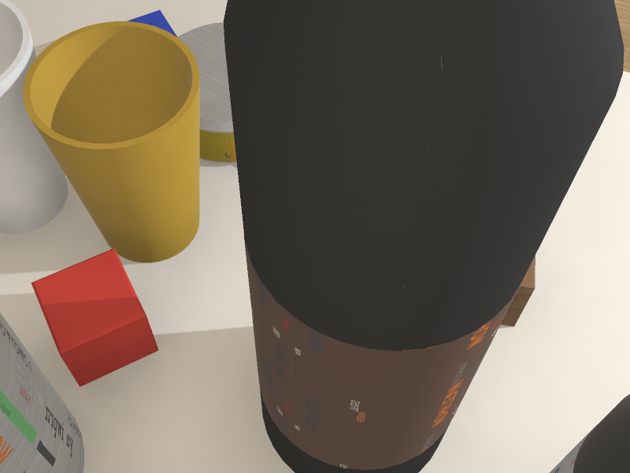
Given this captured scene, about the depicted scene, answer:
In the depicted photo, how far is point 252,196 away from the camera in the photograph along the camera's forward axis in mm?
189

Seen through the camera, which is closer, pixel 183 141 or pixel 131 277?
pixel 183 141

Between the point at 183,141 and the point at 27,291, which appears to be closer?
the point at 183,141

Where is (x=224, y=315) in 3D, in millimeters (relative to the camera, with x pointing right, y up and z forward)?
(-46, -40, 388)

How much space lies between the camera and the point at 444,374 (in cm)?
23.6

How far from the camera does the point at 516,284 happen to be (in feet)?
0.691

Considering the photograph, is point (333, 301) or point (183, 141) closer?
point (333, 301)

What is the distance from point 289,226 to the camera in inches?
7.06

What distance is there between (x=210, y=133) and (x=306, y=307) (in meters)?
0.229

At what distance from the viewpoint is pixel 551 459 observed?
352 mm

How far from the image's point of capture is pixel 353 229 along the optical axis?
16.5 cm

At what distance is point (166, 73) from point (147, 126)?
0.137 ft

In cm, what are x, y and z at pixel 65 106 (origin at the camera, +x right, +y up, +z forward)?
(-11.6, 6.0, 35.7)

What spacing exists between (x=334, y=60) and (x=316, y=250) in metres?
0.052

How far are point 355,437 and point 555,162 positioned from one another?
0.503 feet

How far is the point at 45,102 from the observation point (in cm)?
34.0

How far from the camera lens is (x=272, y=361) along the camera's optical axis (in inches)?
10.36
